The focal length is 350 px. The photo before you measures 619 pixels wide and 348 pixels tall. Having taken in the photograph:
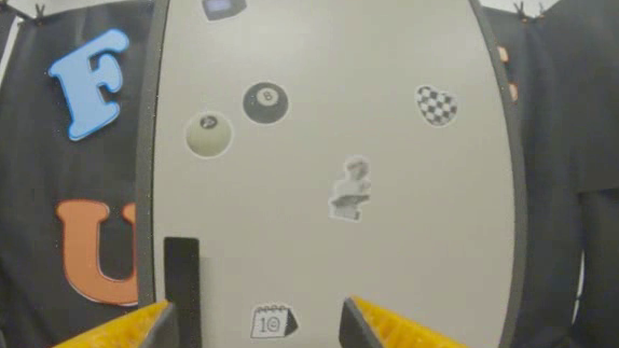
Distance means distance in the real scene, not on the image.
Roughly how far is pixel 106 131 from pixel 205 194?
2.465 feet

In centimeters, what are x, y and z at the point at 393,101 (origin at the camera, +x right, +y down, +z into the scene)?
(8.0, -7.7, 32.1)

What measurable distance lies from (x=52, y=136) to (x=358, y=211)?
984 mm

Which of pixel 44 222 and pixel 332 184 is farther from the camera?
pixel 44 222

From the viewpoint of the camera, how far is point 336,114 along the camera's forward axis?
1.034 feet

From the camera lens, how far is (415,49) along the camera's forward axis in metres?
0.333

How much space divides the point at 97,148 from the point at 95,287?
44.4cm

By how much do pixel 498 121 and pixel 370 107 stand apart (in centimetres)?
14.1

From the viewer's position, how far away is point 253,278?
0.286m

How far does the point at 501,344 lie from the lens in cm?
28.6

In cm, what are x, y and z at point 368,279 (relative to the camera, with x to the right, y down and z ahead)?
(5.3, 10.4, 29.3)

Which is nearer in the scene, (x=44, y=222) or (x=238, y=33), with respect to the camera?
(x=238, y=33)

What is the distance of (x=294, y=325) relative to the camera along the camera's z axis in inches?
11.07

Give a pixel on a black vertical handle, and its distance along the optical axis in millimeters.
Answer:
[183,302], 260 millimeters

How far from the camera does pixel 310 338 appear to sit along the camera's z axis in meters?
0.280

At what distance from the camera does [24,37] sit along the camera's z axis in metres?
0.887

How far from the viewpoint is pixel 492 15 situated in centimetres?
108.3

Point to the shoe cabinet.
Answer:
[328, 206]

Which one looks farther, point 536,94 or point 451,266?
point 536,94
